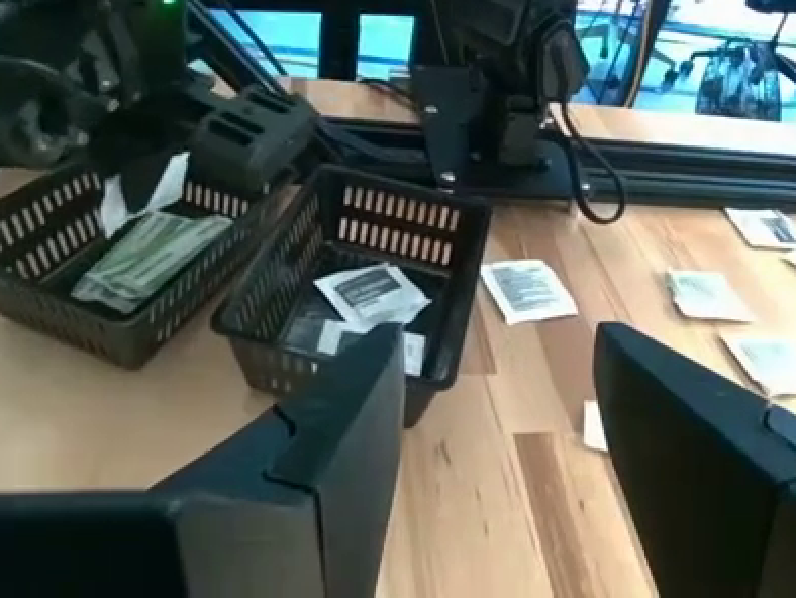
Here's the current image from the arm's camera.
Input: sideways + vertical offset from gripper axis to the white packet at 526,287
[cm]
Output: right 4.0, then down 12.9
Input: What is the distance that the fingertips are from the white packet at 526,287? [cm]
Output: 32.6
